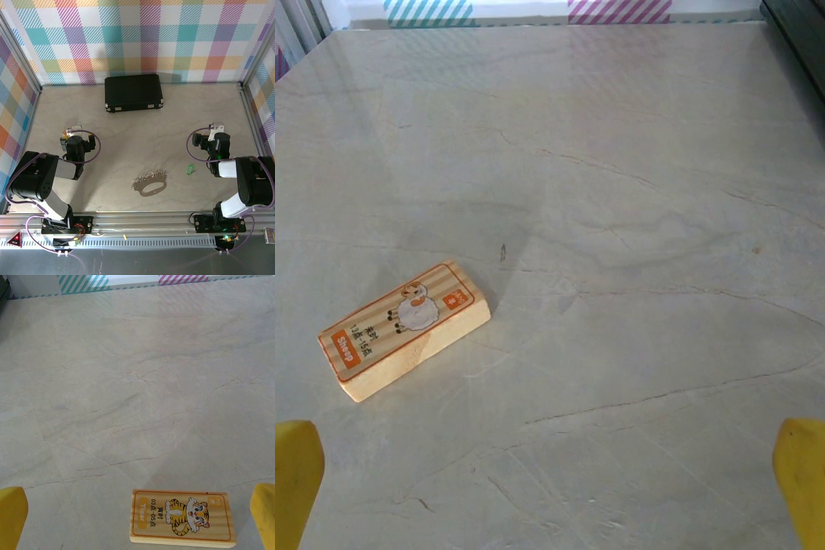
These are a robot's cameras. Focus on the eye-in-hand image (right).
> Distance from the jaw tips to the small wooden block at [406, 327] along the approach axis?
About 2.9 in.
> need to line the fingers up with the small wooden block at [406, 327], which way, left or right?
Left.
